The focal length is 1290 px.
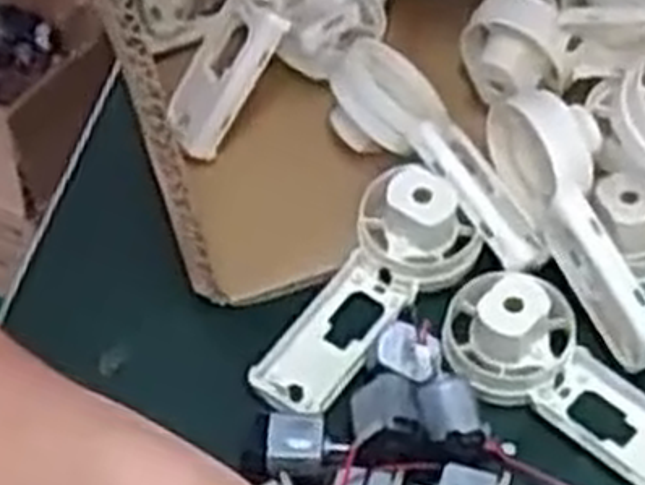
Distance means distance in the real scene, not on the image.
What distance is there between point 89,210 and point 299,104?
0.08 m

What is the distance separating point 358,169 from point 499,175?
4.8 cm

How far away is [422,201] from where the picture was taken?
0.39m

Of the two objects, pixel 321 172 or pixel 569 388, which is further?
pixel 321 172

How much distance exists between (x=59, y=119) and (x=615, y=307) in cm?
75.9

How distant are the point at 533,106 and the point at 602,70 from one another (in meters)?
0.04

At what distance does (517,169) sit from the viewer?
41.0 centimetres

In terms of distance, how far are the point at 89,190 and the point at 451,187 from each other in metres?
0.13

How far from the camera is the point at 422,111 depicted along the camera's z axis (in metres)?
0.41

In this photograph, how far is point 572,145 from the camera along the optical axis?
388 mm

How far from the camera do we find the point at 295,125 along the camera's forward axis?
440mm

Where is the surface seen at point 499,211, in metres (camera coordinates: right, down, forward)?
(0.055, -0.010, 0.400)

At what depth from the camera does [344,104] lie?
41.2cm

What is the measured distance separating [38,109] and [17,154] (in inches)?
1.59

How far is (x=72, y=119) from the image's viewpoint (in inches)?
41.58

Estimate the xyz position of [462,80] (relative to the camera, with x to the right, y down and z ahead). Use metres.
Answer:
(0.049, -0.056, 0.450)

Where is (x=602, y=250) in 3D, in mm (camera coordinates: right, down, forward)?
(84, 2, 379)

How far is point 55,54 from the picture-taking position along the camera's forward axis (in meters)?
1.37

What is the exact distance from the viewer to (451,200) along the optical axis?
39.5 cm
